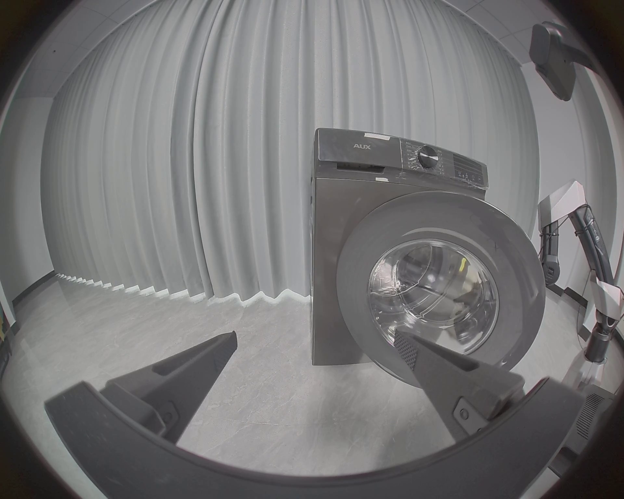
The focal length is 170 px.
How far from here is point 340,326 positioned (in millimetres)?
542

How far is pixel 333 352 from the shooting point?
591 mm

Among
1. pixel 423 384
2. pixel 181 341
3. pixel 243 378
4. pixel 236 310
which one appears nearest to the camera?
pixel 423 384

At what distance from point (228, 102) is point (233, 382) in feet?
4.393

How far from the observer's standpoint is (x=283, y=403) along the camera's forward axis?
47.4cm

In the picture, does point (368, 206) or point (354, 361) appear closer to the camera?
point (368, 206)

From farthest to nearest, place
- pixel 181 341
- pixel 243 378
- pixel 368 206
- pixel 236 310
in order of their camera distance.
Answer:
pixel 236 310
pixel 181 341
pixel 243 378
pixel 368 206

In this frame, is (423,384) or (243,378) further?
(243,378)

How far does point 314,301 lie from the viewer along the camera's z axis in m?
0.506

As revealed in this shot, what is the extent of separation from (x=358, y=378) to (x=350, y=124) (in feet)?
4.140

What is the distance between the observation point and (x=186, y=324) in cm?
79.7

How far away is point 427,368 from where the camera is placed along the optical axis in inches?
2.41

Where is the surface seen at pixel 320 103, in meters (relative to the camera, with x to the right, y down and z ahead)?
(0.048, -0.795, 0.747)

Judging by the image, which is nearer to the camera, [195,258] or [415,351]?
[415,351]

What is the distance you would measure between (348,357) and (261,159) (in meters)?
1.028

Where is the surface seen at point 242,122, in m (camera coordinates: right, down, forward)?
(-0.379, -0.691, 0.749)

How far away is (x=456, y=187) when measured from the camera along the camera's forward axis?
1.285ft

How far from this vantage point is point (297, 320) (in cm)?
91.8

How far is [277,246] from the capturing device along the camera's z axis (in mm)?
1005

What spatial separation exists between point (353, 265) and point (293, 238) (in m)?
0.589

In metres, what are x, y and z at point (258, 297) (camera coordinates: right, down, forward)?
(-0.362, 0.334, 1.104)

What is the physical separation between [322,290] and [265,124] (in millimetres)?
852

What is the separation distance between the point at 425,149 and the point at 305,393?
2.899 feet
